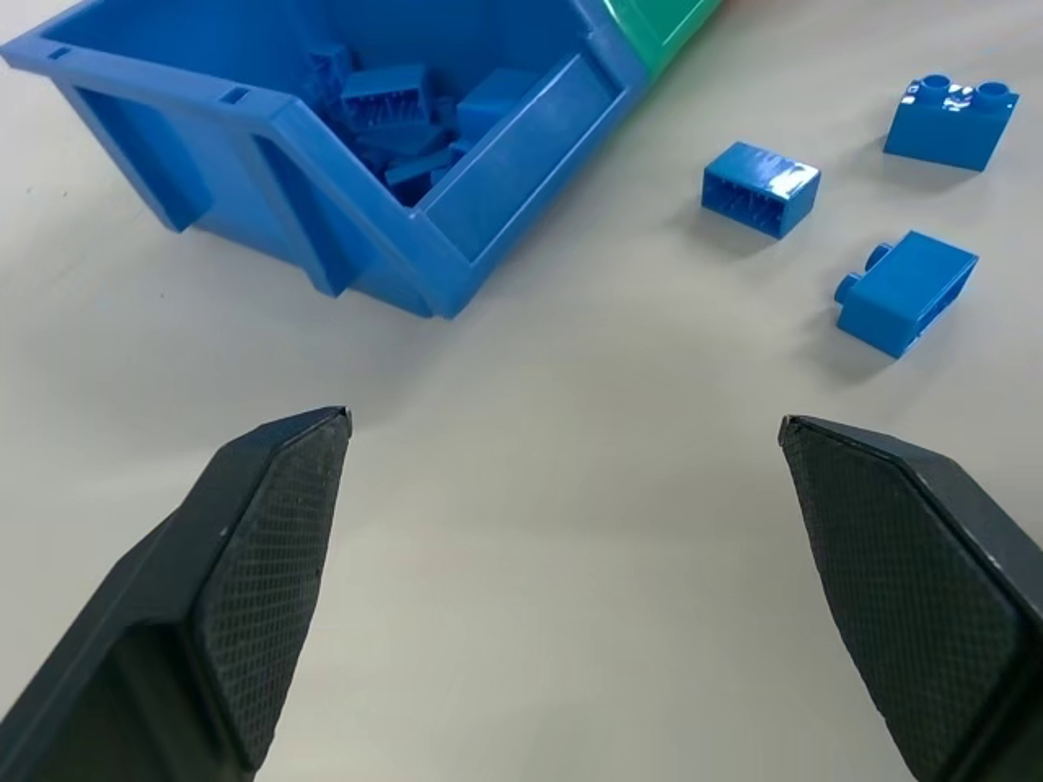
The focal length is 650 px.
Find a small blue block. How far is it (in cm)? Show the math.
Position in the image: (910, 281)
Opposite edges: (856, 335), (944, 242)
Apparent size = √((944 − 856)² + (335 − 242)²) = 128 px
Actual size ≈ 3.7 cm
Distance = focal length × actual size ÷ apparent size = 650 × 3.7 ÷ 128 = 18.8 cm
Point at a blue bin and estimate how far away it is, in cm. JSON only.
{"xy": [189, 88], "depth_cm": 17.3}
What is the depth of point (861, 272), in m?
0.196
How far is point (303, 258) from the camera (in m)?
0.208
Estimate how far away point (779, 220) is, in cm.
20.8
